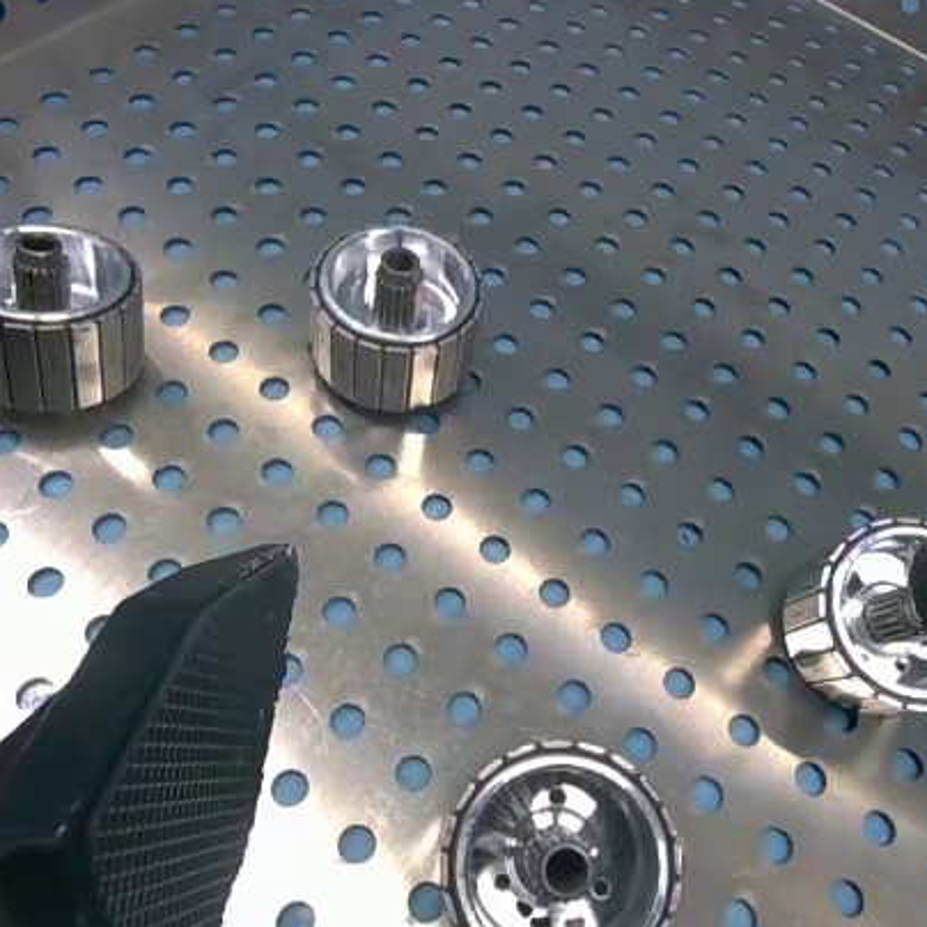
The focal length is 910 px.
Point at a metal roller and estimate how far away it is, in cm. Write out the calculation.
Location: (40, 299)
Edges: (37, 225), (43, 411)
Apparent size = √((43 − 37)² + (411 − 225)²) = 186 px
Physical size ≈ 3.7 cm
Depth = focal length × physical size / apparent size = 910 × 3.7 / 186 = 18.1 cm
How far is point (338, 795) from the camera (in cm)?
16.7
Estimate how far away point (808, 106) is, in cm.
30.7
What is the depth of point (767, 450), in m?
0.23
